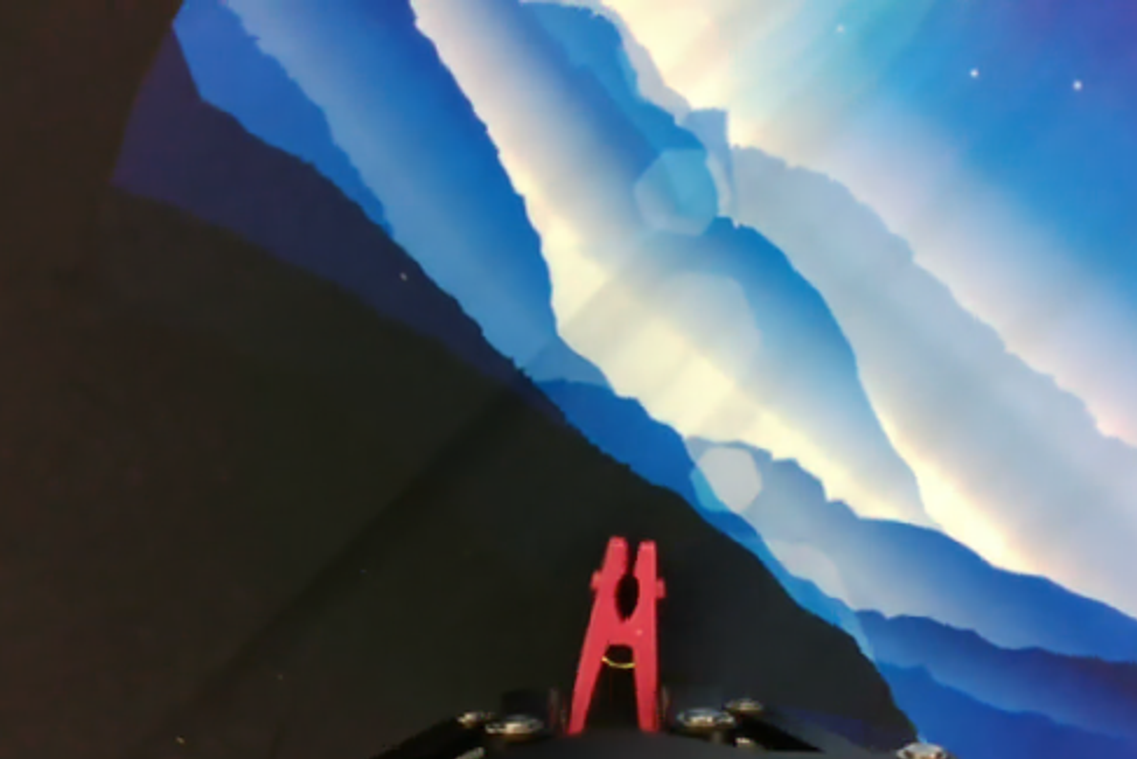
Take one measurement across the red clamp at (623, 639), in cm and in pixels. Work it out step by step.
Physical span ~ 1.9 cm
Edge pixels: (587, 634), (656, 645)
Span in pixels = sqrt((656 - 587)**2 + (645 - 634)**2) = 70 px
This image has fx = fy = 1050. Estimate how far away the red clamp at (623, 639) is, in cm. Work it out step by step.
Depth = focal length * physical span / span in pixels = 1050 * 1.9 / 70 = 28.5 cm
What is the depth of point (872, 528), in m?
0.288
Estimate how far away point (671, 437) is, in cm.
29.4
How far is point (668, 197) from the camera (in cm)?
30.2
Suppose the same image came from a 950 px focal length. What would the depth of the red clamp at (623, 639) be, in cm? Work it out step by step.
Depth = focal length * physical span / span in pixels = 950 * 1.9 / 70 = 25.8 cm
